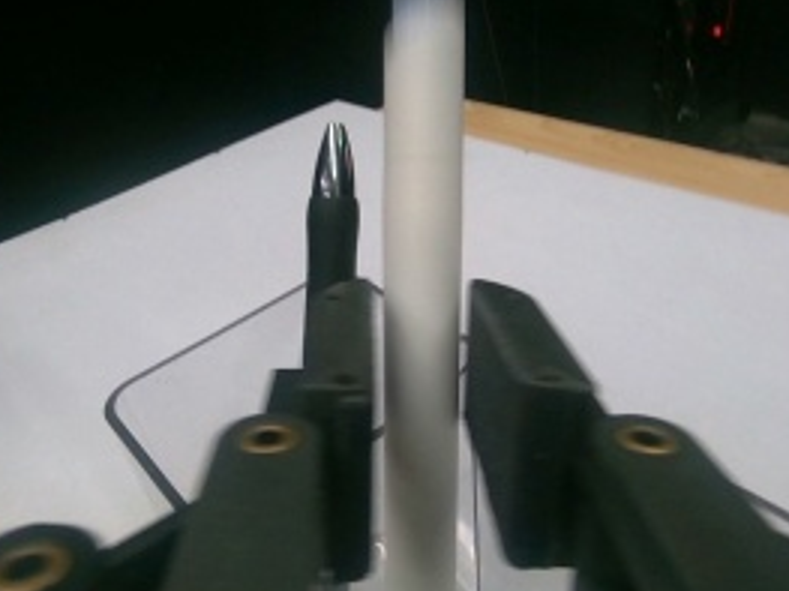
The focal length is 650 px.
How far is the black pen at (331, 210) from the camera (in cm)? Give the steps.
True size: about 1.1 cm
Edges: (307, 210), (358, 210)
Size in pixels = 358 - 307 = 51 px
Depth = focal length * true size / size in pixels = 650 * 1.1 / 51 = 14.0 cm
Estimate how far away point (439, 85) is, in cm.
8.9
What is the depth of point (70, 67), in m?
0.628
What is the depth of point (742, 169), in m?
0.418
